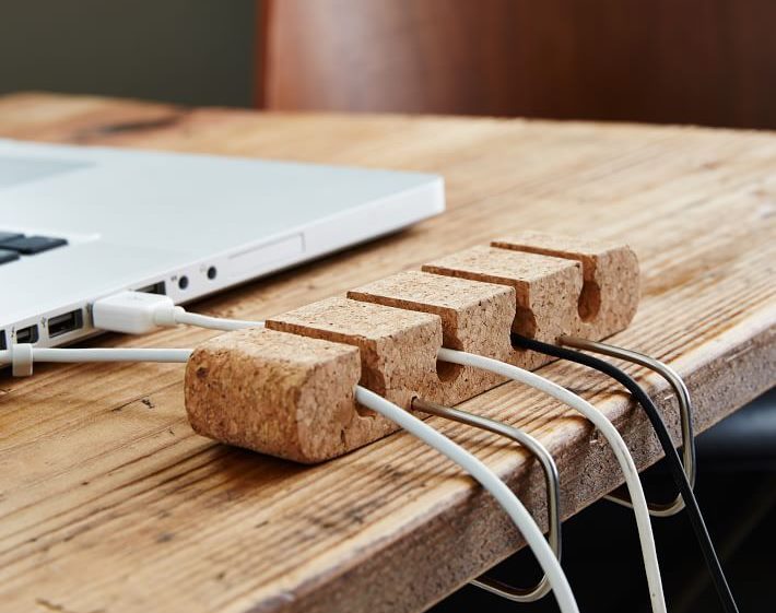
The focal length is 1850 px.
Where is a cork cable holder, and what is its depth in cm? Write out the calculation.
Position in the image: (404, 343)
Opposite edges: (188, 415), (637, 264)
Size in the image = sqrt((637 - 188)**2 + (415 - 264)**2) = 474 px
Real size ~ 12.0 cm
Distance from the camera = focal length * real size / size in the image = 1850 * 12.0 / 474 = 46.8 cm
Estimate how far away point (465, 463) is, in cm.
43.1
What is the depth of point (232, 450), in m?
0.462
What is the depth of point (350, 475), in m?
0.441
